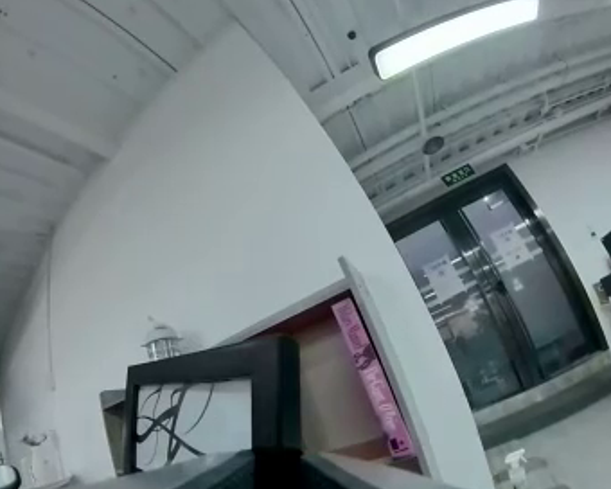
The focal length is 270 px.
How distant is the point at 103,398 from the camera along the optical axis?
64.2cm

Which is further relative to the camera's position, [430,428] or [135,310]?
[135,310]

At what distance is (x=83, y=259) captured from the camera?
125.8 centimetres

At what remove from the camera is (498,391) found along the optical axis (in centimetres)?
231.6

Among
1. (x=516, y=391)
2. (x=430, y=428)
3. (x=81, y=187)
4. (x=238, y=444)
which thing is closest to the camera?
(x=238, y=444)

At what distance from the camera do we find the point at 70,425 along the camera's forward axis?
91.3cm

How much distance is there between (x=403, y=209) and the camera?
336.8 cm

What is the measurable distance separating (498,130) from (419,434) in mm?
3718

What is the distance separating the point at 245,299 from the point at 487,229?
3.329m

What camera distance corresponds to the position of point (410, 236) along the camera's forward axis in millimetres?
3403

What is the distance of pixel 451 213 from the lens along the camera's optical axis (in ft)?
10.777

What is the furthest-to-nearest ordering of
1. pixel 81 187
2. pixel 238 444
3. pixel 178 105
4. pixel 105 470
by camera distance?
pixel 81 187, pixel 178 105, pixel 105 470, pixel 238 444

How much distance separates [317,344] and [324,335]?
26mm

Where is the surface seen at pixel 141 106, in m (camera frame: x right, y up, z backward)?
(-0.961, 0.897, -1.494)

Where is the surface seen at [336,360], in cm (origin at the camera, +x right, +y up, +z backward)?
(7.0, -23.9, -53.1)

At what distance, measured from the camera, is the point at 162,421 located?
111 millimetres

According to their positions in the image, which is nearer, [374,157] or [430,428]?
[430,428]

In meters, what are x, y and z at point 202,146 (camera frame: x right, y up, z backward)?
(-0.376, 0.383, -0.999)

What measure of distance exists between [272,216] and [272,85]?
537 mm

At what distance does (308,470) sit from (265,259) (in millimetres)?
627

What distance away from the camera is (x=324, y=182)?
70.0 cm

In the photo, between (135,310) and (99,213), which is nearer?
(135,310)

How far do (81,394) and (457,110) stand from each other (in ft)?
10.918
